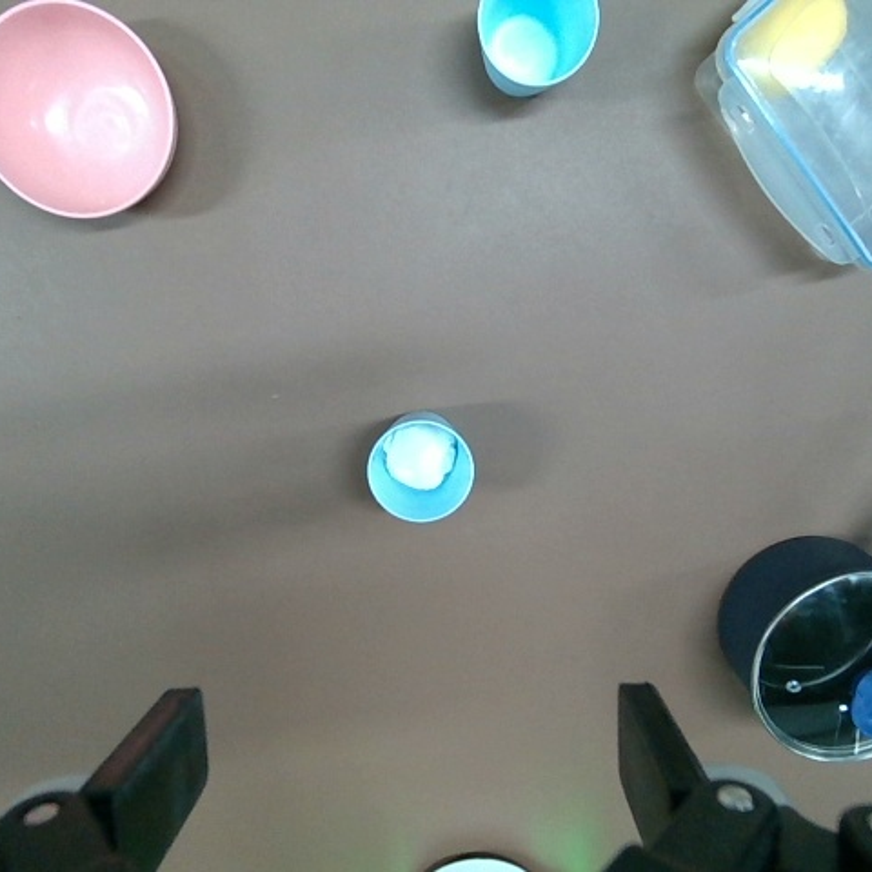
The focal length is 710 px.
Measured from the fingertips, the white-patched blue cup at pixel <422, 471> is 411 mm away.
